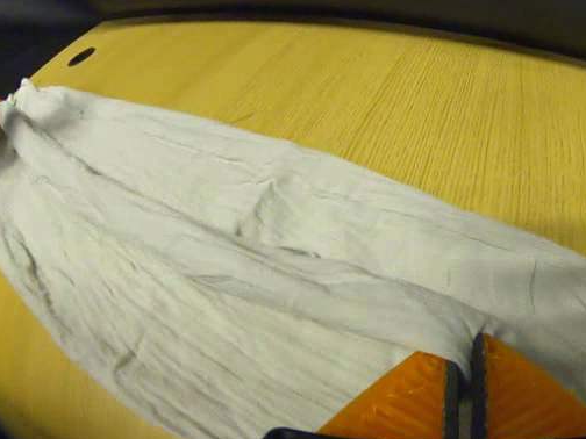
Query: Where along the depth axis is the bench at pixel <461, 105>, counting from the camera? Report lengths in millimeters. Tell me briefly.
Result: Estimated at 275 millimetres.
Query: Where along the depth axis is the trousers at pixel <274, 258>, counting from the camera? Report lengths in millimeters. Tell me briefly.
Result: Estimated at 218 millimetres.
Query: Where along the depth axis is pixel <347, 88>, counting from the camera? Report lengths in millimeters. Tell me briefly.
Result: Estimated at 315 millimetres.
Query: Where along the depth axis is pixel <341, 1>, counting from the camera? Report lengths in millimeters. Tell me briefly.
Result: Estimated at 321 millimetres.
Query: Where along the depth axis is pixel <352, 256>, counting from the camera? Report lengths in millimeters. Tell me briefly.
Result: Estimated at 208 millimetres.
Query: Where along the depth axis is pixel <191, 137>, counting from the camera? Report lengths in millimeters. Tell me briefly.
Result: Estimated at 306 millimetres.
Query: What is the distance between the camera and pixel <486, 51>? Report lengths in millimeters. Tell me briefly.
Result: Looks like 316 millimetres.
